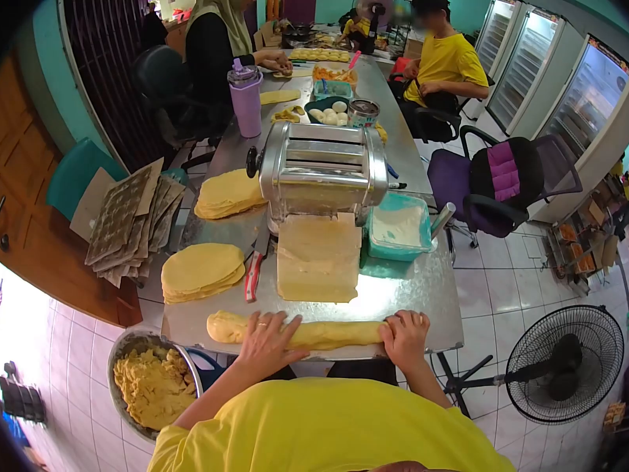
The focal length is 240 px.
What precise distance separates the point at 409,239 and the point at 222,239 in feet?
1.48

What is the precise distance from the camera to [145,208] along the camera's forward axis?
67.3cm

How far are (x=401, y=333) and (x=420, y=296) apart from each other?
13.2cm

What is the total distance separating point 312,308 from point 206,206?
35.8cm

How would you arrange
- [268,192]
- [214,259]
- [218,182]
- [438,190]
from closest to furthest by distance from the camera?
[268,192]
[214,259]
[218,182]
[438,190]

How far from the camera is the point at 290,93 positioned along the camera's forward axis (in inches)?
35.60

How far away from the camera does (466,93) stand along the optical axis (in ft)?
2.84

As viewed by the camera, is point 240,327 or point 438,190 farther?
point 438,190

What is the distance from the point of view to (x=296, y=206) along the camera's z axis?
516 millimetres

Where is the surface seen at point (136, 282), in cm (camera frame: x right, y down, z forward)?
(-95.9, 24.2, 101.6)

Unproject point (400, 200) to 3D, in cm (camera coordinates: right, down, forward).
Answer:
(20.5, -8.6, 55.2)

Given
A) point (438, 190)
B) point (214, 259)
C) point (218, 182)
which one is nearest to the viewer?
point (214, 259)

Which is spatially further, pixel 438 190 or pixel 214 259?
pixel 438 190

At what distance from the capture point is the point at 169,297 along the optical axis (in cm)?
45.9

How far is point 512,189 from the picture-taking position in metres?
0.74

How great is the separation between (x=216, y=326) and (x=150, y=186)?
63.5 centimetres

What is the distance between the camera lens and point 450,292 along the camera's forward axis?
1.673 ft

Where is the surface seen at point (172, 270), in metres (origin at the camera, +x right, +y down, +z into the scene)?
(-0.316, 0.074, 0.467)

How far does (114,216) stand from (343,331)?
0.87m

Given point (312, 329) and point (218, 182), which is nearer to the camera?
point (312, 329)

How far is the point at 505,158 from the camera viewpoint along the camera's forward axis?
85.8cm

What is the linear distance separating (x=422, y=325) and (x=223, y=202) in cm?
53.0

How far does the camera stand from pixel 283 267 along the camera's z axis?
1.635 ft
